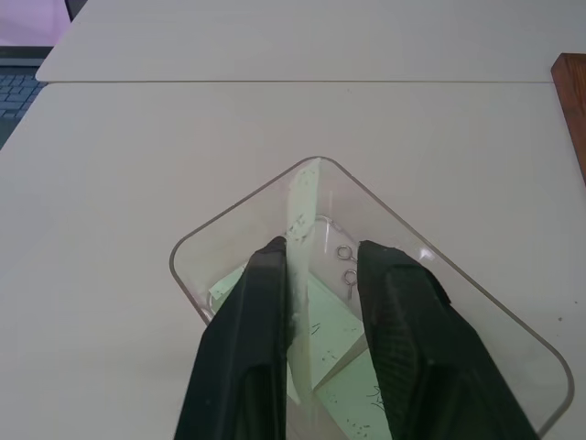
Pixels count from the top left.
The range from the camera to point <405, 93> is 299 millimetres.
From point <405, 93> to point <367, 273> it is 260 millimetres.
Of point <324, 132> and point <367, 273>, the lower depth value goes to point <367, 273>.
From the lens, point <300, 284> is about 79 millimetres away.
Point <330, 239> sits 234 millimetres from the camera.
